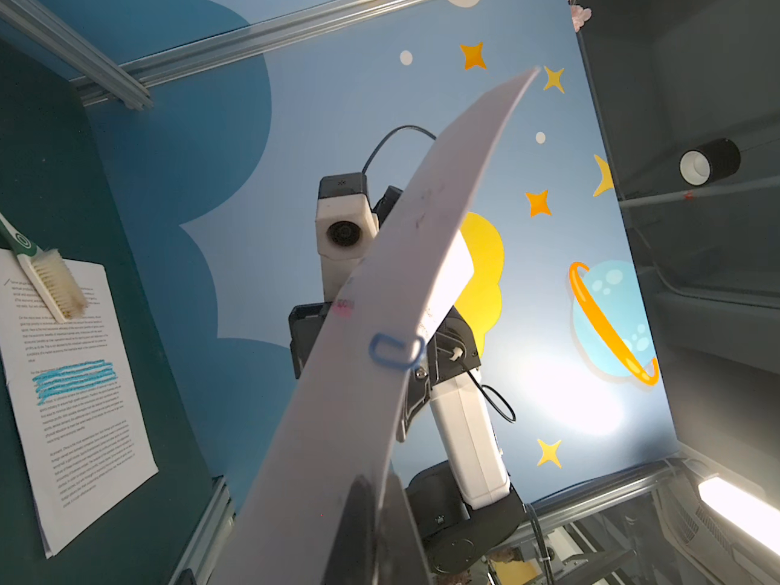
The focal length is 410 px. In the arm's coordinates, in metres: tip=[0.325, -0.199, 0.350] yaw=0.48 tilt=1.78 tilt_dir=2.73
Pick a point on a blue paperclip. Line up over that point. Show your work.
Blue paperclip: pixel (407, 367)
Where the gripper would land: (310, 512)
Error right in the picture ≈ -0.020 m (as if seen from straight overhead; perspective puts the point's pixel right of the landing spot)
Error up in the picture ≈ 0.003 m
Picture right, in the arm's axes = (cos(yaw), sin(yaw)) = (cos(0.48), sin(0.48)) = (0.887, 0.462)
Picture up, in the arm's axes = (-sin(yaw), cos(yaw)) = (-0.462, 0.887)
Move = error right × picture right + error up × picture up = -0.020 × (0.887, 0.462) + 0.003 × (-0.462, 0.887) = (-0.019, -0.007) m
Goal = tip + move = (0.325, -0.199) + (-0.019, -0.007) = (0.306, -0.206) m
Distance to move = √((-0.019)² + (-0.007)²) = 0.02025 m
Lined up before moving (within 0.02 m)? 0.02025 ≥ 0.02, so no
